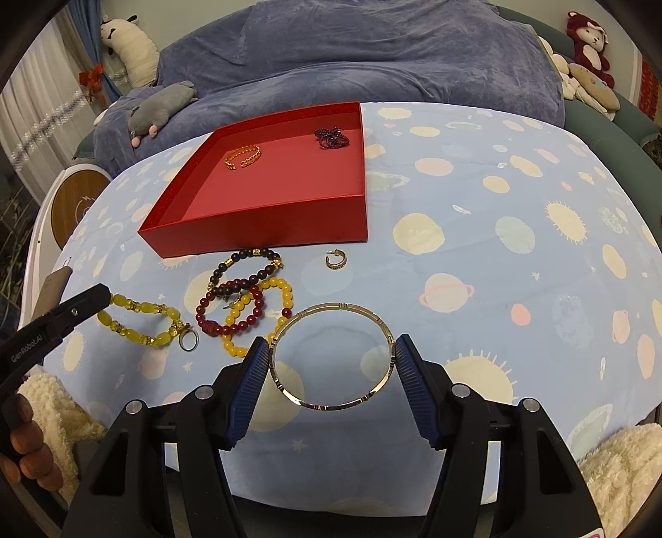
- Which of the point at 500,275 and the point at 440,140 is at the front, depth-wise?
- the point at 500,275
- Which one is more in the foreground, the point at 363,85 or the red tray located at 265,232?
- the red tray located at 265,232
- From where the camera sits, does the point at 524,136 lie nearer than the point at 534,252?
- no
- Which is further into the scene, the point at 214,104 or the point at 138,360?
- the point at 214,104
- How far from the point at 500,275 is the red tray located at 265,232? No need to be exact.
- ~8 in
